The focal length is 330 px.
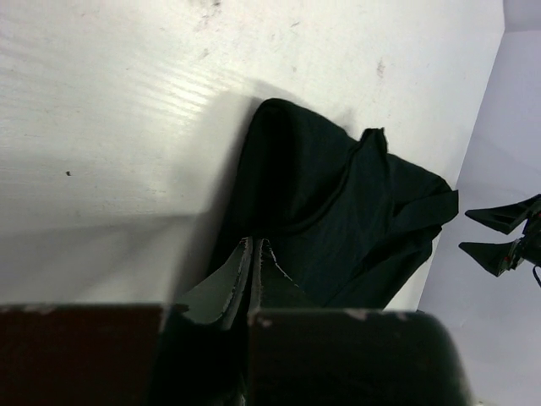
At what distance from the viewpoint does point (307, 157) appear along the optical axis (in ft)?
0.58

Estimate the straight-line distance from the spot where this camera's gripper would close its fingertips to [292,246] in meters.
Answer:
0.04

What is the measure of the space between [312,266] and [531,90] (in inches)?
33.33

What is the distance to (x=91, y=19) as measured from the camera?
108 millimetres

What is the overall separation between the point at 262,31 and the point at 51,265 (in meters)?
0.14

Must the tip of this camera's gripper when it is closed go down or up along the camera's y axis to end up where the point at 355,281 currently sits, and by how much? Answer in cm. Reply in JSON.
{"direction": "down", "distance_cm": 6.4}

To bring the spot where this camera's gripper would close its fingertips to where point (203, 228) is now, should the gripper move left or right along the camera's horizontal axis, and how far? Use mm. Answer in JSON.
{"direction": "left", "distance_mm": 29}

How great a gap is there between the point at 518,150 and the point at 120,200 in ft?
3.03

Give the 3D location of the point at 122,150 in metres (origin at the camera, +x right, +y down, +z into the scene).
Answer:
(-0.057, -0.022, 0.129)

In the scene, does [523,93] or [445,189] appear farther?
[523,93]

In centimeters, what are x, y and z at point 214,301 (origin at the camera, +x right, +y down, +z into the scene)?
(-1.3, 2.3, 8.0)

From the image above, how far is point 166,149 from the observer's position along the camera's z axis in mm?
144

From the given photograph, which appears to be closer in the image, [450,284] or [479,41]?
[479,41]

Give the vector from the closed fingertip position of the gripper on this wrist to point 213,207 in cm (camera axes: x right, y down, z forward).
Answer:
(-2.4, -1.7, 2.7)

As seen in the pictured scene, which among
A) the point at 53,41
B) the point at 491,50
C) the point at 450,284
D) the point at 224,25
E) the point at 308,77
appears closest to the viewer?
the point at 53,41

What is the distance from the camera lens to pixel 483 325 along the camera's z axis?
2.770 ft

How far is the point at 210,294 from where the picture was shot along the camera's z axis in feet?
0.28

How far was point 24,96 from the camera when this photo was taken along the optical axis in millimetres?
100

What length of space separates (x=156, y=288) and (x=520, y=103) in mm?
926

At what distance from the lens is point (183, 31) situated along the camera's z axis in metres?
0.14

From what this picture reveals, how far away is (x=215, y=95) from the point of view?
0.516 feet

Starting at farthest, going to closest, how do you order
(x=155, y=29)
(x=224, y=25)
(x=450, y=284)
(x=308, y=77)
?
(x=450, y=284)
(x=308, y=77)
(x=224, y=25)
(x=155, y=29)

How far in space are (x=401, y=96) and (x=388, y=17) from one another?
0.09 m

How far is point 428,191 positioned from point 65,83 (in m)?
0.52

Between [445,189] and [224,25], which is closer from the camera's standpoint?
[224,25]

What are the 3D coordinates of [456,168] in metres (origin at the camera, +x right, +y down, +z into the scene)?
(0.416, -0.084, 0.729)

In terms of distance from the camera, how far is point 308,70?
0.21 meters
